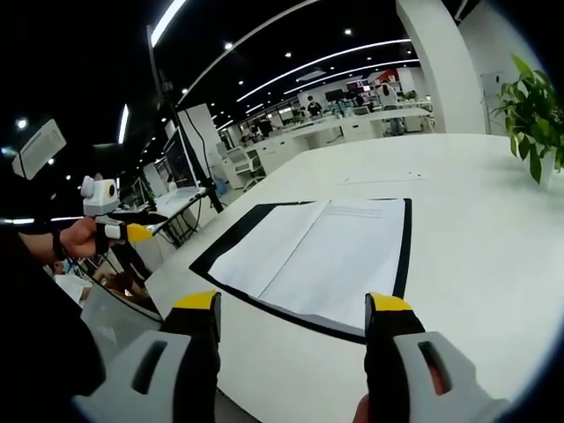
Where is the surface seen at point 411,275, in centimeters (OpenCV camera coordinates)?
(17.0, 8.3, 21.0)

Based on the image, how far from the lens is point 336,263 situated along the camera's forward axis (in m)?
0.277

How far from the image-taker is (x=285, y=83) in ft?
16.225

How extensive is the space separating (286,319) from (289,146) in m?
2.690

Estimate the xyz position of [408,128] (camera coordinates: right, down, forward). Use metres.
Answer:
(3.034, -2.221, 3.643)

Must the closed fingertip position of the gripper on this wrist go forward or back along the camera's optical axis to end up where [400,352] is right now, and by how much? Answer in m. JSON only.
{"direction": "back", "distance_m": 0.087}

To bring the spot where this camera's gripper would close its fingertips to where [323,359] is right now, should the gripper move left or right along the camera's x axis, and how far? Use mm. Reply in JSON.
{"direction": "right", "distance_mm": 36}

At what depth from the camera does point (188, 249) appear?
548mm

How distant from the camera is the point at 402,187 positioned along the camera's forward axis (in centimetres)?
40.8

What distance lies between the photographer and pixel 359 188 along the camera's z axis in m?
0.487

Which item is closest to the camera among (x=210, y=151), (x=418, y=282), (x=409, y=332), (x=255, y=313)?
(x=409, y=332)

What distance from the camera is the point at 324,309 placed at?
0.671 feet

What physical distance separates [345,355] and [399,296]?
3.97 inches

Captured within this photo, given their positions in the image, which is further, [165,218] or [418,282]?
[165,218]

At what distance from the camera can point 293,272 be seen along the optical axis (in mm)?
294

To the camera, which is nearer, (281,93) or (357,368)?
(357,368)

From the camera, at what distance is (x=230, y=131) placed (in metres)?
5.087

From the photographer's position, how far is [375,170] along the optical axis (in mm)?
548

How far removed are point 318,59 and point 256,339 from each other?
5.634m

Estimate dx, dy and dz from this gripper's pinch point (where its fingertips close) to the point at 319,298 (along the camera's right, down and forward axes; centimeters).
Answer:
(3.6, 4.8, 10.2)

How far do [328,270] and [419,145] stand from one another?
0.731 meters

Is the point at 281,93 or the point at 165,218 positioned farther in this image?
the point at 281,93

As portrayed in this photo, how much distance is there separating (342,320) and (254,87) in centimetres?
597.9

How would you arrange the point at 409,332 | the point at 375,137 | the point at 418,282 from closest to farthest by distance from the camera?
the point at 409,332 → the point at 418,282 → the point at 375,137

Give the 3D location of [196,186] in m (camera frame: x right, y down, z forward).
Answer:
(-0.326, -0.103, 0.593)

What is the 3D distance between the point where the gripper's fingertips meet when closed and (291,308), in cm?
12.3

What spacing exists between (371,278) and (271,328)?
15.3cm
